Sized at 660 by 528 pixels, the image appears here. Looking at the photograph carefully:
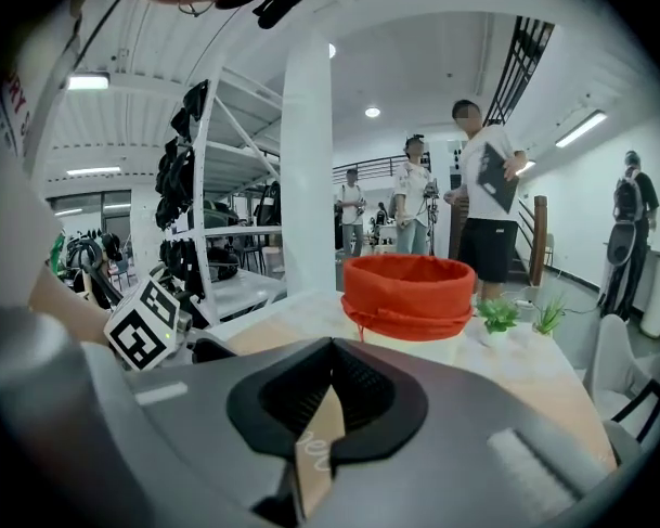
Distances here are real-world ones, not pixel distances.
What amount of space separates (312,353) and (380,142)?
719.0cm

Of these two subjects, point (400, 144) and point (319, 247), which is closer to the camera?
point (319, 247)

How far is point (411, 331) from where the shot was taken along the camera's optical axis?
0.145 m

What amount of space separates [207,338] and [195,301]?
2.886 feet

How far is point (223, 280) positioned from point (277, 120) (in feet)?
4.354

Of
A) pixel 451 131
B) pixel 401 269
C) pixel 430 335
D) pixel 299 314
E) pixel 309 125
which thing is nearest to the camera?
pixel 430 335

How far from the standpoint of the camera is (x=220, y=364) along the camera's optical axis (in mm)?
59

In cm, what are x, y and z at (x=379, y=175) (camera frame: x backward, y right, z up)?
(-565.3, 192.2, 344.0)

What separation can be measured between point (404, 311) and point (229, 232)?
0.817 meters

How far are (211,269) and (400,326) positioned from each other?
1.384m

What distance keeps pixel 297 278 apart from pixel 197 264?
518 millimetres

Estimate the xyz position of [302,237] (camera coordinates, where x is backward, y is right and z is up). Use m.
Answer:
(-0.877, -0.148, 0.142)

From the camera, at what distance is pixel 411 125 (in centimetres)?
451.3

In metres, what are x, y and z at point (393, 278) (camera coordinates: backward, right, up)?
(-0.298, 0.122, -0.027)

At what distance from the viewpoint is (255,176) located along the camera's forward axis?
3.649 ft

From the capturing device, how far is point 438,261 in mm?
248

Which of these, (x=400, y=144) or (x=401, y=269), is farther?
(x=400, y=144)

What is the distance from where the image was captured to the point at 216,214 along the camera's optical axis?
3.408 ft

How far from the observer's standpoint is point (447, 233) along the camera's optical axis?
6.586 ft

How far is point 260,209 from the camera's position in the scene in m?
0.956

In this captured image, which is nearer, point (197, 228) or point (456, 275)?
point (456, 275)

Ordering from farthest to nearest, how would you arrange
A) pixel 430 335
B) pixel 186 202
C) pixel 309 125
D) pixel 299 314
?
1. pixel 309 125
2. pixel 186 202
3. pixel 299 314
4. pixel 430 335

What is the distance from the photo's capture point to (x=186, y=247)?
1.937 ft
